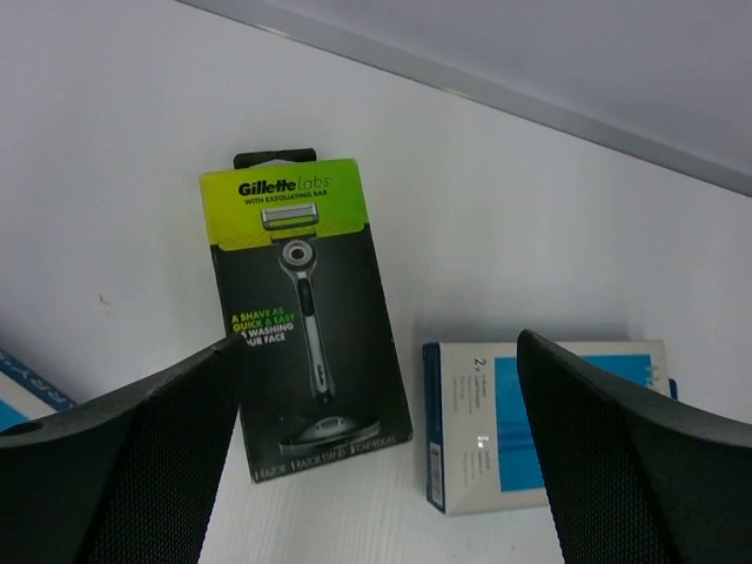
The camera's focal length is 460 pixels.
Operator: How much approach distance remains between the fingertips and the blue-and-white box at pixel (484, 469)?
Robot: 18 mm
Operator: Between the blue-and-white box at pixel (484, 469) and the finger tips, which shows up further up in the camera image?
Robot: the finger tips
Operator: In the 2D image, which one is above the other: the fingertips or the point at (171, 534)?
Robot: the fingertips
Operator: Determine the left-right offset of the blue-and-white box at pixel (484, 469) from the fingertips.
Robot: 69 mm to the right
